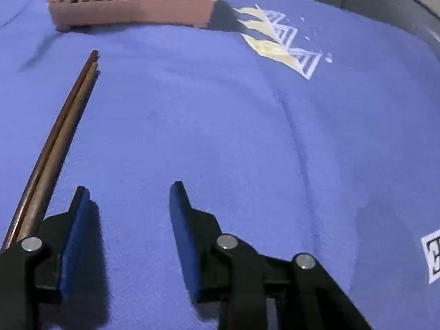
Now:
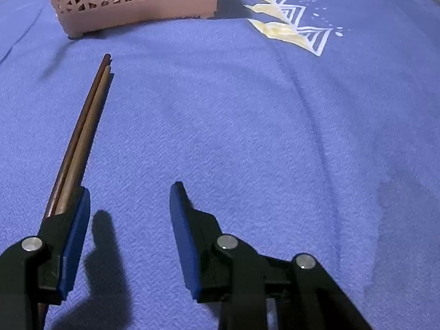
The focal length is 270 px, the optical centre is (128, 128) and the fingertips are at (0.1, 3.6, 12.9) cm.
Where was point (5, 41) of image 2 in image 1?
out of view
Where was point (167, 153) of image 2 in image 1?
[151, 157]
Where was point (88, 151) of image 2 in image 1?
[66, 149]
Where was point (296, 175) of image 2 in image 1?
[280, 194]
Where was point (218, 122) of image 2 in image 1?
[206, 133]
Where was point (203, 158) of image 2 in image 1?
[188, 166]
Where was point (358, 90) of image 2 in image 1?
[344, 119]
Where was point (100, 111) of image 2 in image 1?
[83, 108]
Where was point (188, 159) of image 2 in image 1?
[173, 166]
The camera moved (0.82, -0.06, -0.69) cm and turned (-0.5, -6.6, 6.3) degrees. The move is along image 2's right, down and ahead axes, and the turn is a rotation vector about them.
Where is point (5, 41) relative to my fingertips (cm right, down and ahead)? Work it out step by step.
Same point in image 1: out of view, so can't triangulate
Depth: about 29.4 cm
Right of the camera: about -15.2 cm
Down from the camera: about -10.7 cm
Offset = (right, down, depth) - fingertips = (-15.2, -10.7, 29.4) - (0.1, 3.6, 12.9) = (-15.3, -14.3, 16.5) cm
Between the fingers? no
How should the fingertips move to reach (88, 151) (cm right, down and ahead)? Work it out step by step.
Same point in image 1: (66, 149)
Lens distortion: small
Without the rotation = (66, 149) rotated by (0.5, 6.6, -6.3) degrees = (100, 151)
Shift in x = 100 - 88 = 12 px
Pixels from centre = 100 - 128 = -28 px
Depth = (focal length * move right - pixels from centre * move ahead) / shift = (270 * 0.82 - (-28) * (-0.69)) / 12 = (221.4 - 19.32) / 12 = 202.08 / 12 = 16.8 cm
Right of the camera = (x - centre x) * depth / focal length = (88 - 128) * 16.8 / 270 = -2.5 cm
Down from the camera = (y - centre y) * depth / focal length = (151 - 128) * 16.8 / 270 = 1.4 cm
Offset = (right, down, depth) - fingertips = (-2.5, 1.4, 16.8) - (0.1, 3.6, 12.9) = (-2.6, -2.2, 3.9) cm
Between the fingers? no
